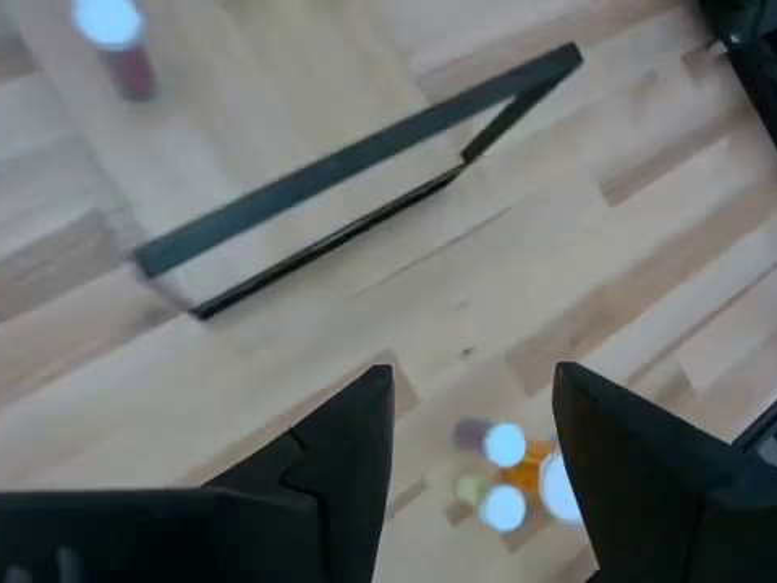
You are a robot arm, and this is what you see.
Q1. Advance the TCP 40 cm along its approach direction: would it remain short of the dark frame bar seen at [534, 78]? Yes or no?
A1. No

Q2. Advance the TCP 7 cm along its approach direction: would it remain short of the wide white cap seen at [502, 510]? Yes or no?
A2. Yes

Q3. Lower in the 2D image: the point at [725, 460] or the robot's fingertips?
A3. The point at [725, 460]

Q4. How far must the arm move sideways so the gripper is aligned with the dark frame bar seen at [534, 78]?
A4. Right 1.4 in

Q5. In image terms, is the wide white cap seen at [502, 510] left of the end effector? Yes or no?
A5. No

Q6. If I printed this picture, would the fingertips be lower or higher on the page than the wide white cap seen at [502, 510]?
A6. Higher

